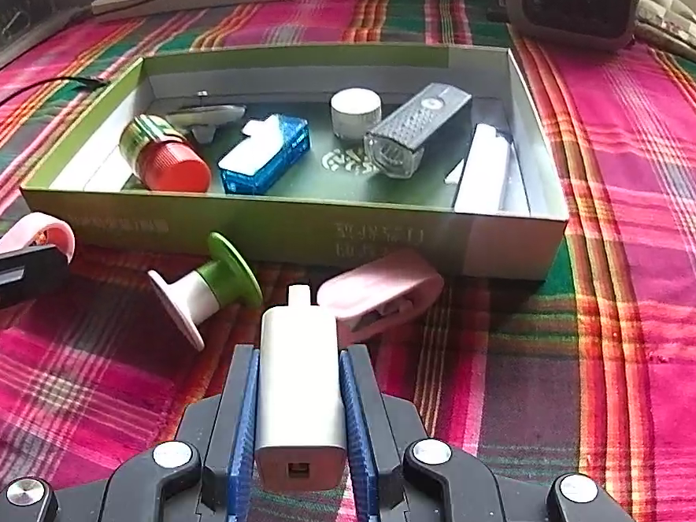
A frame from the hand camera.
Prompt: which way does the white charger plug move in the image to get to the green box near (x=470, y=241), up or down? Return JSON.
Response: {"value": "up"}

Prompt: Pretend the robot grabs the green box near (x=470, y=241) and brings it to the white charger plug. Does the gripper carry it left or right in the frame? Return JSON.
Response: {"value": "left"}

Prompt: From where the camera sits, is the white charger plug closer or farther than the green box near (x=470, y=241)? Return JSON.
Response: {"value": "closer"}

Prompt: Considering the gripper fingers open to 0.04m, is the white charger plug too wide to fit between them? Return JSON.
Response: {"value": false}

